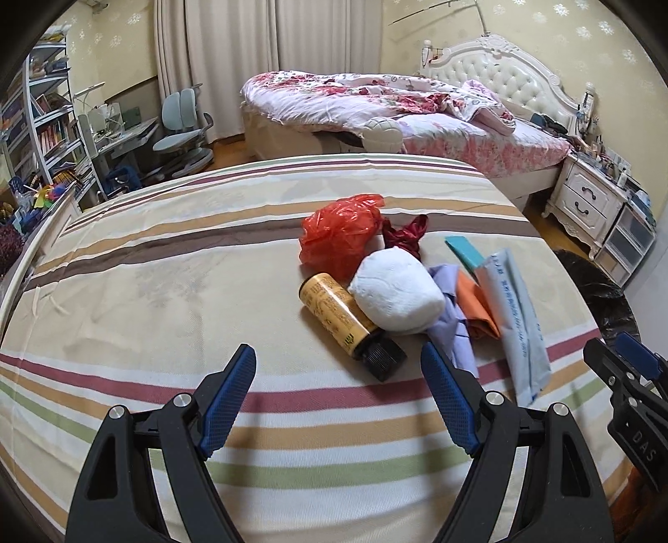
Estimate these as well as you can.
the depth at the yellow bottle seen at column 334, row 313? 5 in
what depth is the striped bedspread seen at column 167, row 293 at 7 in
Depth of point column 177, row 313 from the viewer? 6 in
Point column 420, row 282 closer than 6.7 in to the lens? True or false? true
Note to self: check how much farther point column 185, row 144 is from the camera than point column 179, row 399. 63 in
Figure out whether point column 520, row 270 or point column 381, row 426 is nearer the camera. point column 381, row 426
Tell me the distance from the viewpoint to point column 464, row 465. 4 in
